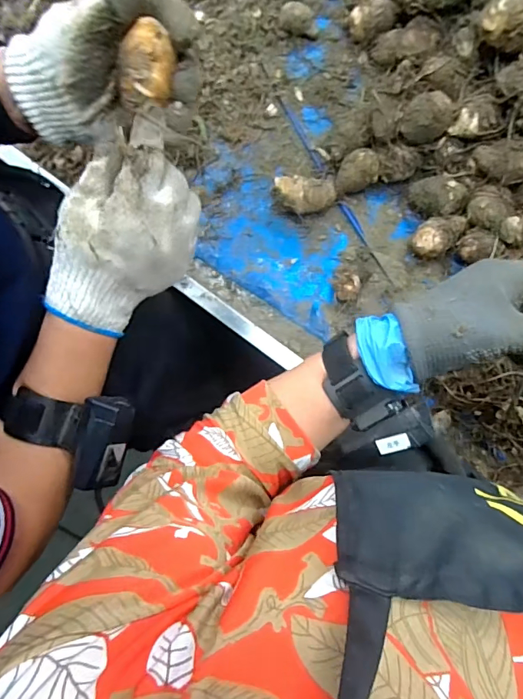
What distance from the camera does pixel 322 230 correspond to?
1.750 ft

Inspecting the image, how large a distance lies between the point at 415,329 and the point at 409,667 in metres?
0.191

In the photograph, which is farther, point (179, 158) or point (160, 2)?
point (179, 158)

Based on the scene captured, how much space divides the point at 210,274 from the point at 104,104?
208 millimetres

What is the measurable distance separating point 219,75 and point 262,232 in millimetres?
193

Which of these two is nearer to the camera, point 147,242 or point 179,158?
point 147,242

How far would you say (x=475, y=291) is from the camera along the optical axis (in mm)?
292

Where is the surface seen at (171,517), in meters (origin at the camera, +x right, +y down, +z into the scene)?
(-0.049, 0.093, 0.249)

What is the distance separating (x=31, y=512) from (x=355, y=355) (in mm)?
256

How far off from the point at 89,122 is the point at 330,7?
385 mm

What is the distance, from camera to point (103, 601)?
0.582 feet

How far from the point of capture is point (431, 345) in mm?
287

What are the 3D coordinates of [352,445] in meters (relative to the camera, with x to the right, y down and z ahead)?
(0.070, 0.074, 0.334)

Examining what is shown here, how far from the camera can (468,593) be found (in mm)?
178

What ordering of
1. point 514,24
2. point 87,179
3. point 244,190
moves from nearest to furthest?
1. point 87,179
2. point 514,24
3. point 244,190

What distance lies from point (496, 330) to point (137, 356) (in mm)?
331

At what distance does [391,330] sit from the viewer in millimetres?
297

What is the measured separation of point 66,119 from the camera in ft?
1.236

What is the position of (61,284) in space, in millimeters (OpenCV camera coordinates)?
(-142, -44, 347)

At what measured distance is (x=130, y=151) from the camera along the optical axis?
1.050ft

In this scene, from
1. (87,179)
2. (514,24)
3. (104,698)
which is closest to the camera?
(104,698)

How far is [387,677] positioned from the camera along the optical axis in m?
0.154

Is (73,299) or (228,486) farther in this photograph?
(73,299)
